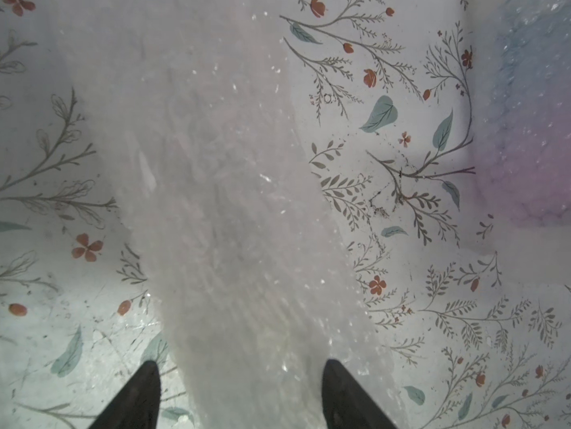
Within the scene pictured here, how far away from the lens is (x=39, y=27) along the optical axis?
11.5 cm

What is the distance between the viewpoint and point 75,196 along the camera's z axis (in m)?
0.12

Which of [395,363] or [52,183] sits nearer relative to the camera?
[52,183]

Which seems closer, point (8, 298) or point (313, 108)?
point (8, 298)

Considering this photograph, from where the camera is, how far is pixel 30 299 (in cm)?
11.4

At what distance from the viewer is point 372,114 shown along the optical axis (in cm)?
19.8

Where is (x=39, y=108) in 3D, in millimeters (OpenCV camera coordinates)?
(-119, -48, 115)

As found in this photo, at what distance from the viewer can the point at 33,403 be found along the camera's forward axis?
0.376ft

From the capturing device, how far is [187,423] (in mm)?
147

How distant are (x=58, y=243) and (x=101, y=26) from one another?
10.5 centimetres

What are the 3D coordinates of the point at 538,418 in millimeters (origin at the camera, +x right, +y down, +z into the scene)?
(229, 176, 286)

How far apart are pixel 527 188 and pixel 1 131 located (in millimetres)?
313

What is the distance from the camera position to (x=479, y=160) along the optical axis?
0.23 m

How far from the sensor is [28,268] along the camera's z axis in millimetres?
113

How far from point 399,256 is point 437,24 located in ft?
0.53

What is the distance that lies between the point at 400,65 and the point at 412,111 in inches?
1.23

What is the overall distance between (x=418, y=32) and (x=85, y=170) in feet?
0.77

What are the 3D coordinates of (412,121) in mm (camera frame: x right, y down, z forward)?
(88, -62, 212)

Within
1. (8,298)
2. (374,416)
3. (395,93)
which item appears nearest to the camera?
(374,416)

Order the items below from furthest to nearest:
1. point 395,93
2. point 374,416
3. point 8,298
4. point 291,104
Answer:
point 395,93
point 291,104
point 8,298
point 374,416

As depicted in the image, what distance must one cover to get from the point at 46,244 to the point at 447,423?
309 millimetres

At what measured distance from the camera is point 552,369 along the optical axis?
0.29 meters

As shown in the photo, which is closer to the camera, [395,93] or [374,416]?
[374,416]
